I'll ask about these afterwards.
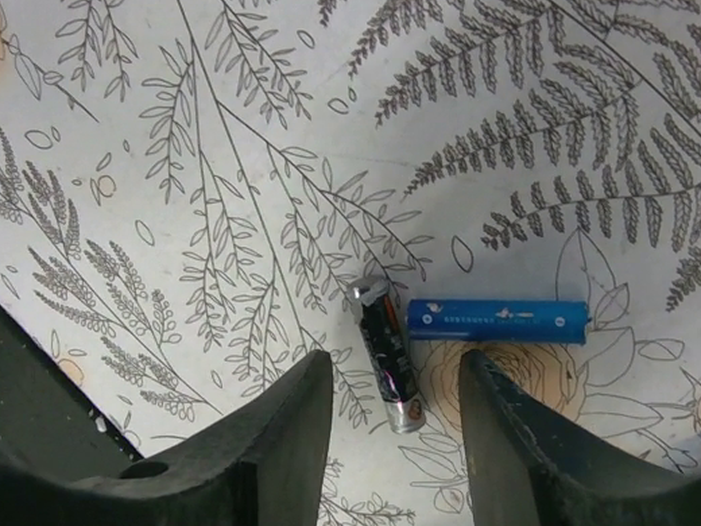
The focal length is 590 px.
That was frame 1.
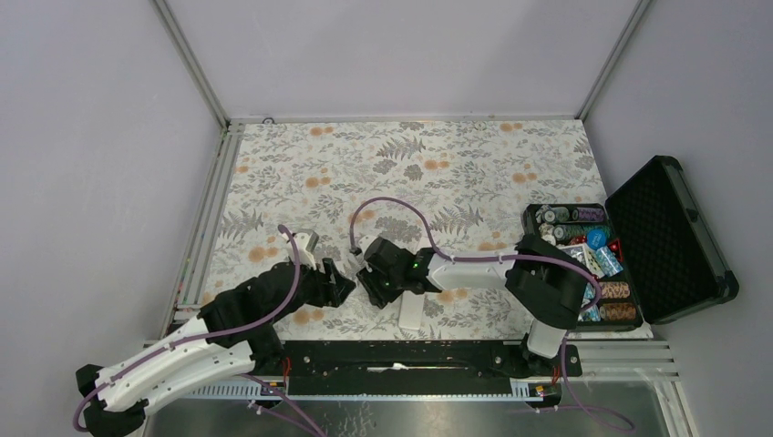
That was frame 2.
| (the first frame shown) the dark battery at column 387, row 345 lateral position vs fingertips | left by 0.2 centimetres |
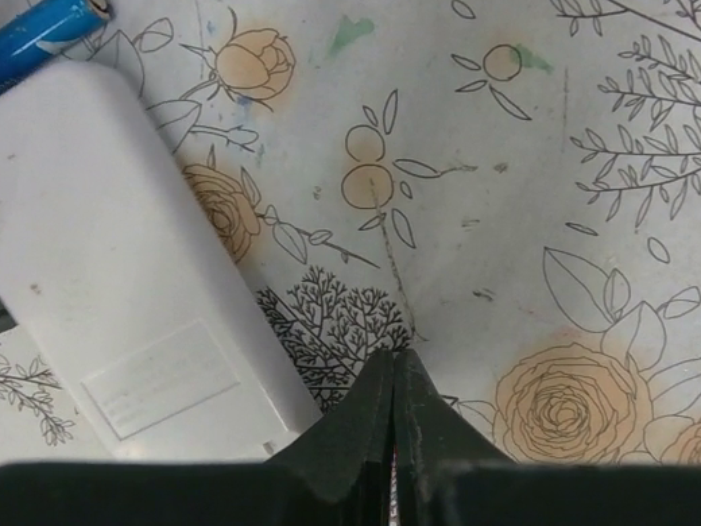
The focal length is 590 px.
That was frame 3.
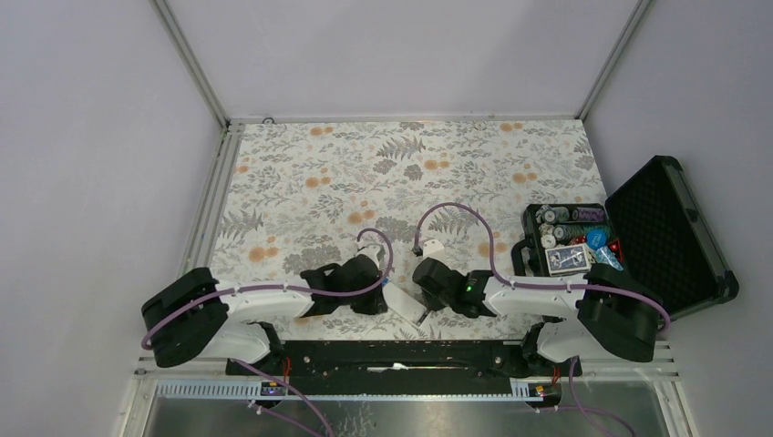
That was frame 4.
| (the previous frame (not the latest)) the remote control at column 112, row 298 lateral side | left |
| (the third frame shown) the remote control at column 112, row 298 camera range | 13.7 centimetres |
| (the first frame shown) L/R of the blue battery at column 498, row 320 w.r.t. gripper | right |
